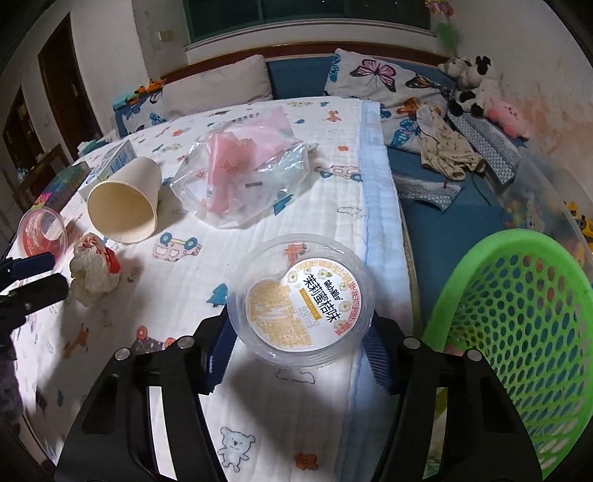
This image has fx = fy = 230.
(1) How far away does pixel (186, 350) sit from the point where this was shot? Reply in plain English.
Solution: Seen from the camera, pixel (186, 350) lies at a depth of 6.9 cm.
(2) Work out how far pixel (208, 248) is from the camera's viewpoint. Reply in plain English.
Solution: Pixel (208, 248) has a depth from the camera of 17.0 cm.
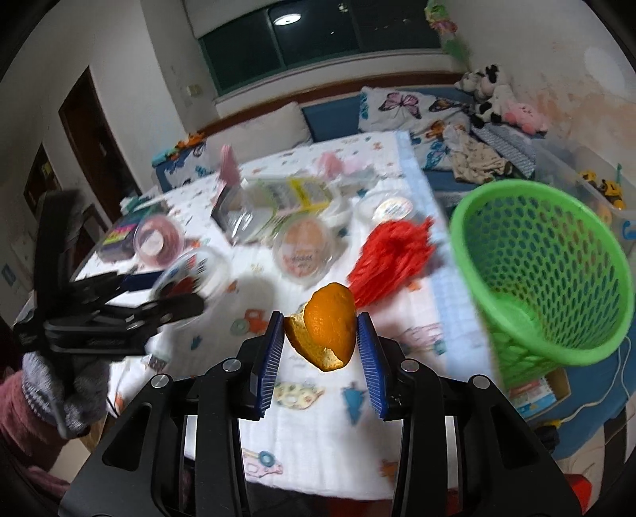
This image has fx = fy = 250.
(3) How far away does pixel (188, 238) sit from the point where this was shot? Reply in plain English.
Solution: Seen from the camera, pixel (188, 238) lies at a depth of 40.6 cm.
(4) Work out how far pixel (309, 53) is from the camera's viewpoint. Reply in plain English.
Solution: Pixel (309, 53) has a depth from the camera of 153.4 cm.
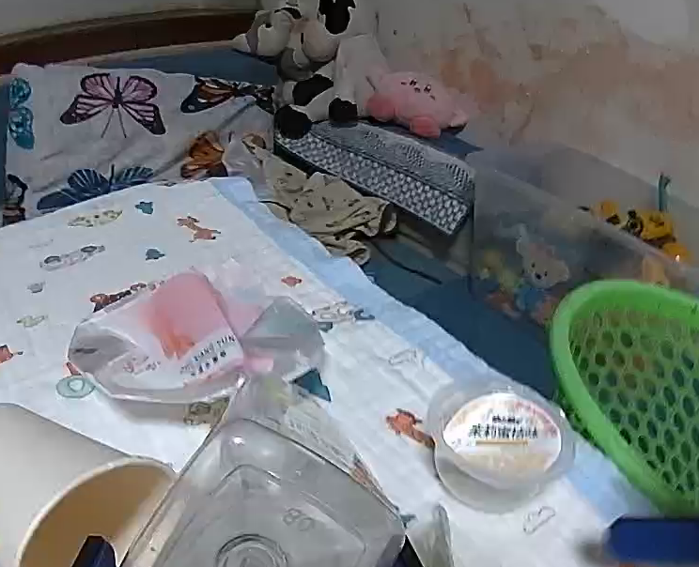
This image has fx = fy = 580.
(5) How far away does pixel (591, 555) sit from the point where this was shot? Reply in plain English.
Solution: Seen from the camera, pixel (591, 555) lies at a depth of 22.6 cm.
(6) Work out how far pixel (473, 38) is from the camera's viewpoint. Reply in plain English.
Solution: Pixel (473, 38) has a depth from the camera of 117.4 cm.
